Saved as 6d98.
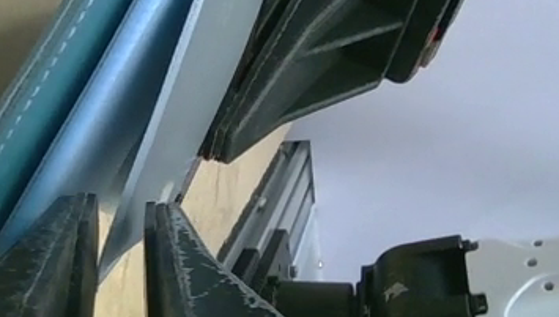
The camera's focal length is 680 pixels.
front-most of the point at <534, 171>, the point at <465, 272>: The point at <465, 272>.
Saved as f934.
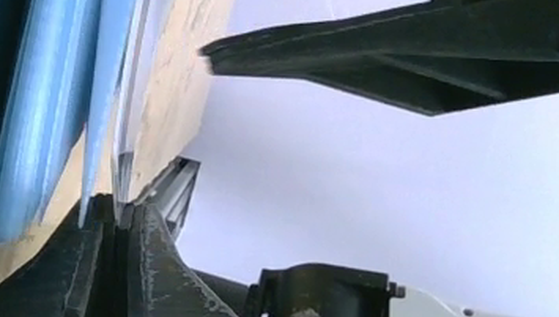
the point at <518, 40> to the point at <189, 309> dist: 106 mm.
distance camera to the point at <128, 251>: 106 mm.
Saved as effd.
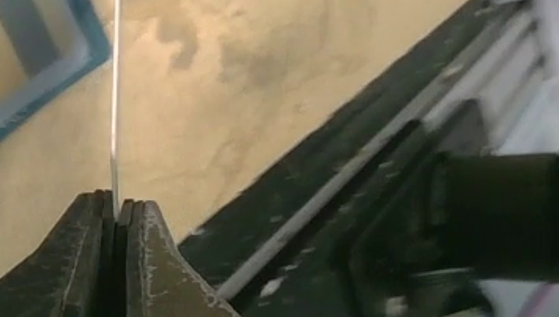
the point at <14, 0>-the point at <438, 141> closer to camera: The point at <14, 0>.
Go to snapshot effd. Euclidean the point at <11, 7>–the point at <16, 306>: 108 mm.
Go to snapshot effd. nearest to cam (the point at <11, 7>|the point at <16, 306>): The point at <16, 306>.
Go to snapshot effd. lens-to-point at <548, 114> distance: 616 mm.
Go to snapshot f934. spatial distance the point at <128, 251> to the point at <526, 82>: 127 mm.
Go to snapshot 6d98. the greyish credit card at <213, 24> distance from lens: 147 mm.
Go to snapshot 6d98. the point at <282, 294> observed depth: 501 mm.
